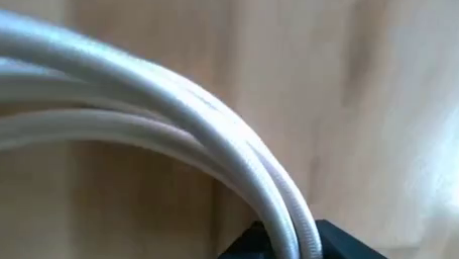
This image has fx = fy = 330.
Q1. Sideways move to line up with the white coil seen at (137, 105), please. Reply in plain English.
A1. The arm's lateral step to align the jaws with the white coil seen at (137, 105) is 3.9 cm to the left.

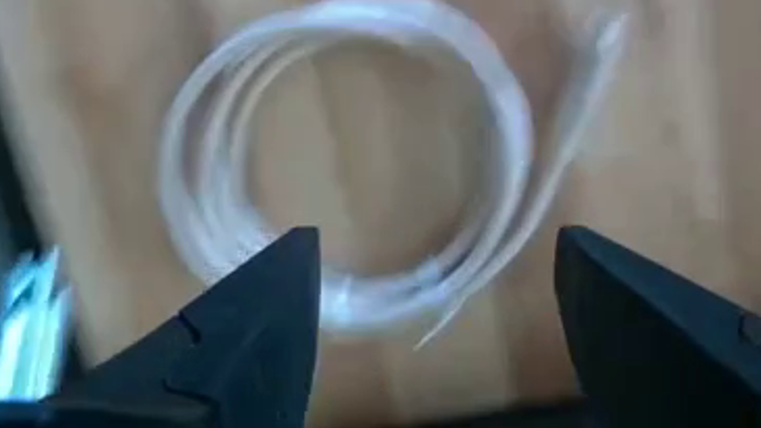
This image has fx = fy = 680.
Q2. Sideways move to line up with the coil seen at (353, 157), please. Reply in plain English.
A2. The arm's lateral step to align the jaws with the coil seen at (353, 157) is 2.3 cm to the left.

